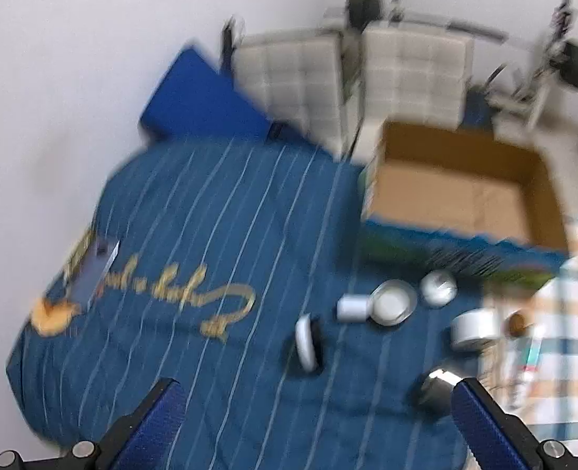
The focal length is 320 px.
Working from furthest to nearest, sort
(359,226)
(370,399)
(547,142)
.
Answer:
(547,142), (359,226), (370,399)

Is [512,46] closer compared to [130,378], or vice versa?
[130,378]

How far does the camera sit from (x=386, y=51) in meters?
1.025

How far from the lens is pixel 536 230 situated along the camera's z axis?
0.497 meters

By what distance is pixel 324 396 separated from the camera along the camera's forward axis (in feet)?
1.325

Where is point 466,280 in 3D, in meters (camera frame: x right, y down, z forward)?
(0.293, 0.067, 0.472)

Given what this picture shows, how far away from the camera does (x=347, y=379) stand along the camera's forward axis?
413 mm

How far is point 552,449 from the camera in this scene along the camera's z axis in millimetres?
49

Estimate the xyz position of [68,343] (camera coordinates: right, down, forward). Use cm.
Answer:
(-43.5, 18.8, 49.5)

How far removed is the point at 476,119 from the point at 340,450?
1884 mm

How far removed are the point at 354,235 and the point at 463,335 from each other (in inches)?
9.96

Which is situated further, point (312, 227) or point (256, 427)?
point (312, 227)

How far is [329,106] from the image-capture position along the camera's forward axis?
1.107m

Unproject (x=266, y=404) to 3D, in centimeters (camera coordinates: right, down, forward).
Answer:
(-3.5, 23.7, 40.9)

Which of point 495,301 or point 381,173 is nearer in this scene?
point 495,301

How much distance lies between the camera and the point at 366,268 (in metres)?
0.516

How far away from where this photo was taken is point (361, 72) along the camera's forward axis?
3.629 feet

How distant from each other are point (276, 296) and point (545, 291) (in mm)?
480

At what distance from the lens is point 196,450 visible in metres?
0.375

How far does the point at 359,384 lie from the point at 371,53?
3.662 feet

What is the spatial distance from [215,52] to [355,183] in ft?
2.459

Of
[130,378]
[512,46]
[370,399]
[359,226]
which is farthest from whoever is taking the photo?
[512,46]

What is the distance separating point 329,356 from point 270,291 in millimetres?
145
